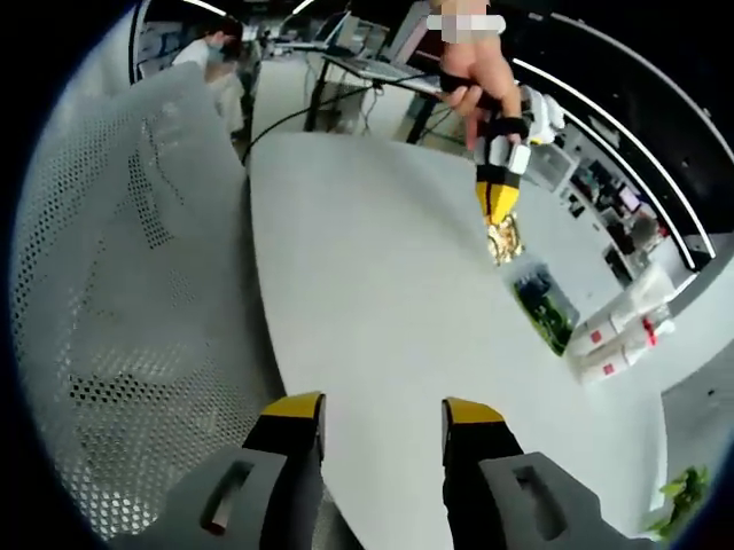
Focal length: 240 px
How much distance separates the camera from point [356, 362], in millimetres? A rough figure will do. Leave out the unit. -> 163
By what amount is point [529, 151] deeper than point [221, 296], in millimetres? A rough figure will do. Leave out the unit. -> 36
Work out how far point [547, 207] is from point [529, 151]. In millimetres, please. A rough figure will do. Leave out the unit. -> 590
Tell me if point [344, 138] is beyond 700 millimetres from the camera. (yes/no) -> no
